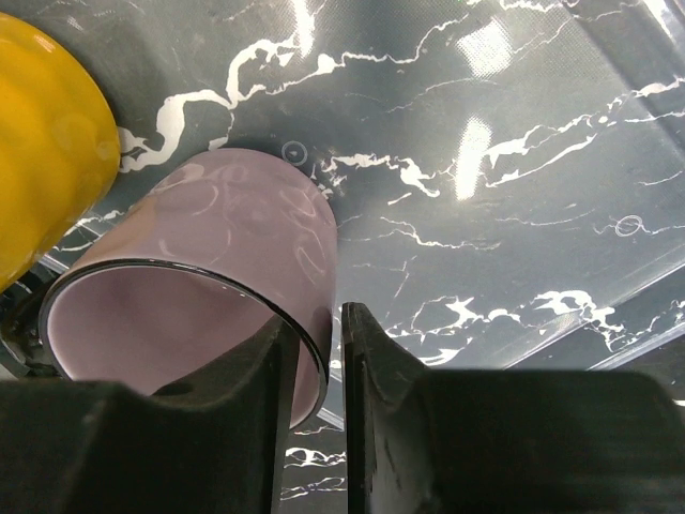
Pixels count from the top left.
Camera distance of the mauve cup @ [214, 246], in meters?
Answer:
0.121 m.
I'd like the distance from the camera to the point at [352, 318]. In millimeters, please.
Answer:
121 mm.
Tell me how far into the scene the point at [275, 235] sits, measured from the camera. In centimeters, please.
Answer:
13.8 cm.
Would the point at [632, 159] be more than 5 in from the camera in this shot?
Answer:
Yes.
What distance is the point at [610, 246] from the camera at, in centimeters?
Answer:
19.2 cm.
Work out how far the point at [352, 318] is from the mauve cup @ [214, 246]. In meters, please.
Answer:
0.045 m.
